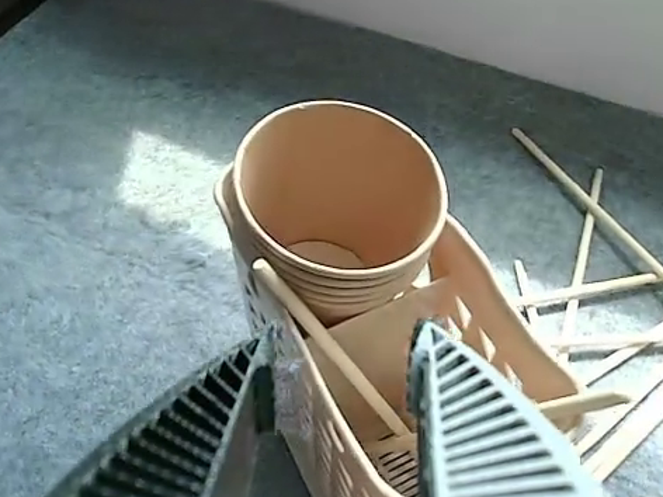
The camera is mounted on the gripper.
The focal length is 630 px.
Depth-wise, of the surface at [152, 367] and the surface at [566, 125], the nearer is the surface at [152, 367].
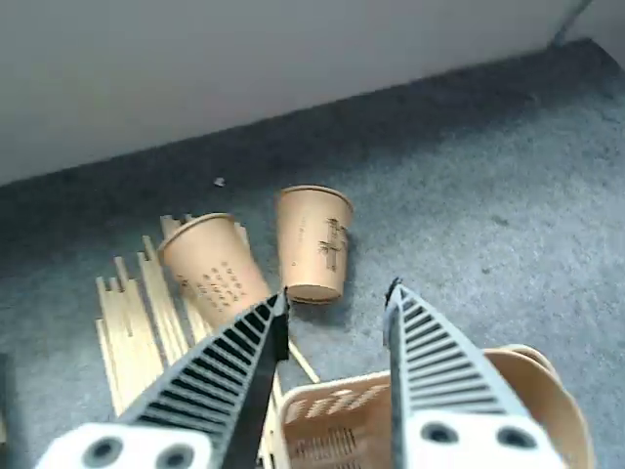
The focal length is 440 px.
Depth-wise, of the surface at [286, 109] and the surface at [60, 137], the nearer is the surface at [60, 137].
